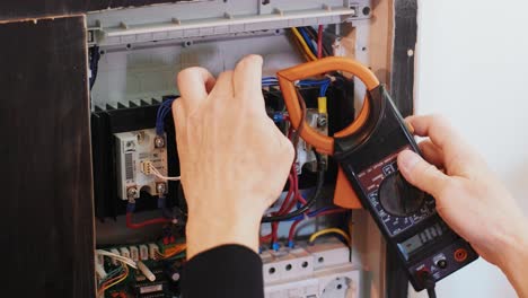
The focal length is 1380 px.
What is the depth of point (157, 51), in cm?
134.0
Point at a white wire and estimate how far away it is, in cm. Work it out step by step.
Pixel: (117, 257)
Endpoints: (96, 250), (137, 265)
Apparent size = sqrt((137 - 96)^2 + (265 - 250)^2) = 44 px
Physical size: about 4.1 cm
Distance from the camera = focal length * physical size / apparent size = 1380 * 4.1 / 44 = 128.6 cm
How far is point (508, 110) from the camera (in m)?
1.632
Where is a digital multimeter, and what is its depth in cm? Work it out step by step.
Pixel: (384, 175)
Endpoints: (311, 62), (447, 274)
Apparent size = sqrt((447 - 311)^2 + (274 - 62)^2) = 252 px
Physical size: about 23.5 cm
Distance from the camera = focal length * physical size / apparent size = 1380 * 23.5 / 252 = 128.7 cm
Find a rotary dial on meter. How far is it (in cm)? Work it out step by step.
Pixel: (399, 196)
Endpoints: (381, 183), (419, 209)
Apparent size = sqrt((419 - 381)^2 + (209 - 183)^2) = 46 px
Physical size: about 4.3 cm
Distance from the camera = focal length * physical size / apparent size = 1380 * 4.3 / 46 = 129.0 cm
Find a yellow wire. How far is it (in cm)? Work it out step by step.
Pixel: (330, 231)
Endpoints: (313, 234), (349, 236)
Apparent size = sqrt((349 - 313)^2 + (236 - 234)^2) = 36 px
Physical size: about 3.8 cm
Distance from the camera = focal length * physical size / apparent size = 1380 * 3.8 / 36 = 145.7 cm
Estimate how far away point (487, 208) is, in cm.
122.8
